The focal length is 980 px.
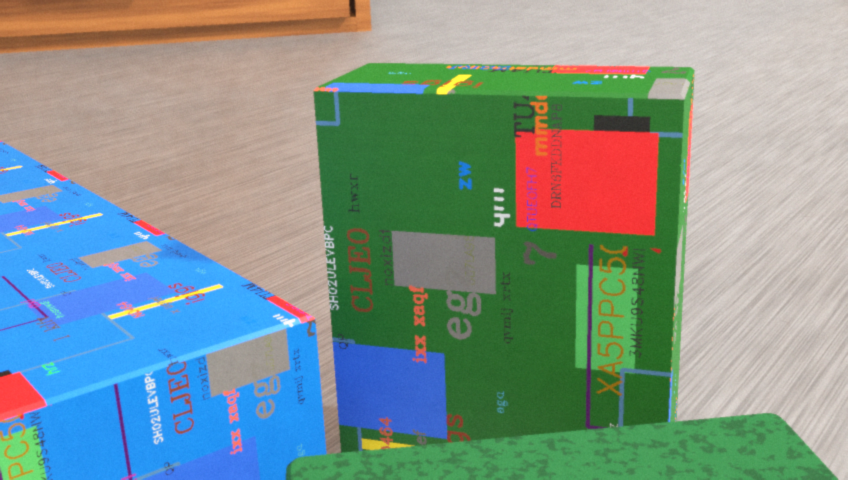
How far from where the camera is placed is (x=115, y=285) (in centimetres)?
20.8

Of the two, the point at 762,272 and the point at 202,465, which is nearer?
the point at 202,465

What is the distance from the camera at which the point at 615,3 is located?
1151mm

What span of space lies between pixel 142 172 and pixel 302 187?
0.095 meters

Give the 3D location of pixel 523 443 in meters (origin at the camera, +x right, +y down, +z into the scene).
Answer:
(0.017, 0.035, 0.170)

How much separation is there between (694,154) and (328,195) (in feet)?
1.074

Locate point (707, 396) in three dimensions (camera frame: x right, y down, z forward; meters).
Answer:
(0.075, 0.041, 0.261)

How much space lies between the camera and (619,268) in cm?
19.4

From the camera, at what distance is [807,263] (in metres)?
0.348

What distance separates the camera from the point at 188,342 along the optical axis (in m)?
0.180

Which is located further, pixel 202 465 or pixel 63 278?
pixel 63 278

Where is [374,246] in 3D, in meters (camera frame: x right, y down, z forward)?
(-0.011, 0.001, 0.210)

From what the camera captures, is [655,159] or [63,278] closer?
[655,159]

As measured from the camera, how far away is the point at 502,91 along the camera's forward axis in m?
0.191

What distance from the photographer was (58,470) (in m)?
0.164

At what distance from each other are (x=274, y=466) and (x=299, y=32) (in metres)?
0.843

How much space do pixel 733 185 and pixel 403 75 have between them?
0.892 ft

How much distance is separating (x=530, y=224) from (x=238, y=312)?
6.0 centimetres

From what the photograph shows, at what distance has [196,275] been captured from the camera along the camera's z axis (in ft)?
0.695

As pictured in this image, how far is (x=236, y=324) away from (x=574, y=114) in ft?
0.248

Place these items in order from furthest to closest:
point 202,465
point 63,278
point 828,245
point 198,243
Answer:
point 198,243
point 828,245
point 63,278
point 202,465

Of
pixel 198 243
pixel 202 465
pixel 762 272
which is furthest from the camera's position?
pixel 198 243

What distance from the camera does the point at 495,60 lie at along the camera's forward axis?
795 millimetres
